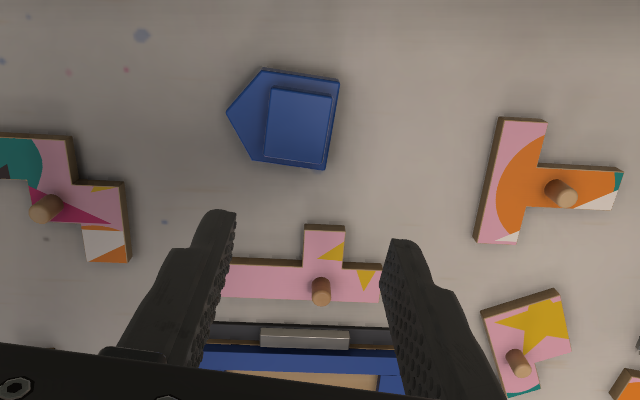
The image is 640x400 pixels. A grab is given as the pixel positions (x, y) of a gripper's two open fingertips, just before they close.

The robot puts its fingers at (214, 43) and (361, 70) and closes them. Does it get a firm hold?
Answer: No

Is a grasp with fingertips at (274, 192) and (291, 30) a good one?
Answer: Yes

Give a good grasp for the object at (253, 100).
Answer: [[208, 106], [352, 128]]

